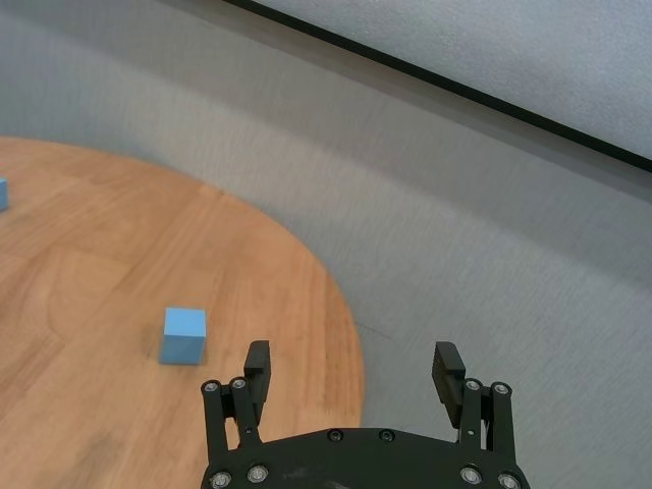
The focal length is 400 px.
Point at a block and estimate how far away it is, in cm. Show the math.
Pixel: (184, 333)
Edge pixels: (181, 363), (185, 308)
Apparent size = √((185 − 181)² + (363 − 308)²) = 55 px
Actual size ≈ 4.1 cm
Distance from the camera = focal length × actual size ÷ apparent size = 400 × 4.1 ÷ 55 = 29.8 cm
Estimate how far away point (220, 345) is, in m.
0.336
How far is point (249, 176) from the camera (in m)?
0.576
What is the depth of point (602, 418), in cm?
57.5
